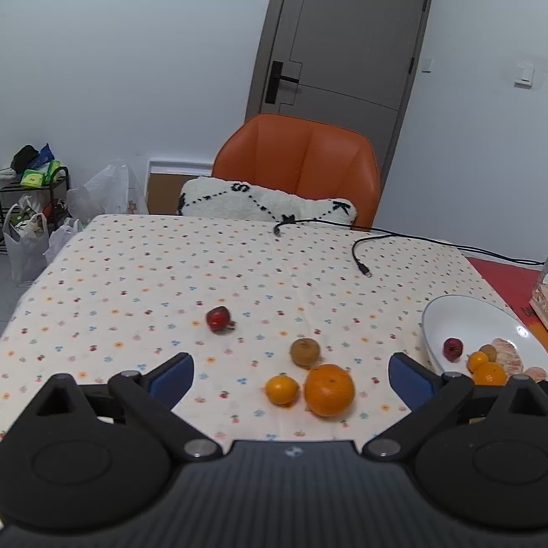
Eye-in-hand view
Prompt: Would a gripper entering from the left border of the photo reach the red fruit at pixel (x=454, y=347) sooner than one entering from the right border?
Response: No.

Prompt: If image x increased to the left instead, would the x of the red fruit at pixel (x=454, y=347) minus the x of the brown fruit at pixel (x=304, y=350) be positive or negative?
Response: Negative.

